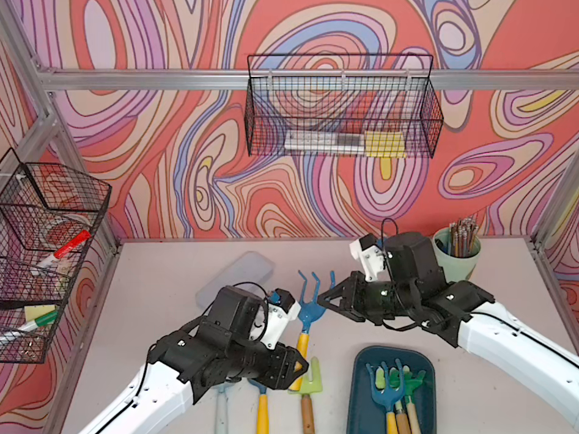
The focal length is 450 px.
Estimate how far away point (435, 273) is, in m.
0.63
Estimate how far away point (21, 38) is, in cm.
83.8
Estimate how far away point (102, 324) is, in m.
1.07
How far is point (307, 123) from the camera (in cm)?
103.6
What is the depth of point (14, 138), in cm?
86.3
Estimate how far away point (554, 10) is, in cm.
84.0
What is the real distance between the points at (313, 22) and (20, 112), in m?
0.60
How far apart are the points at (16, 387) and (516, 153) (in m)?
1.20
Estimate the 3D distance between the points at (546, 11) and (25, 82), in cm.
101.6
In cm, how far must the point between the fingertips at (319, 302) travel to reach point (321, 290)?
2.2
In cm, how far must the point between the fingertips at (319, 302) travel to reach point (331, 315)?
4.1
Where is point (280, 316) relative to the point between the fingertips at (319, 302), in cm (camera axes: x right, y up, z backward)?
-6.4, -2.0, 7.9
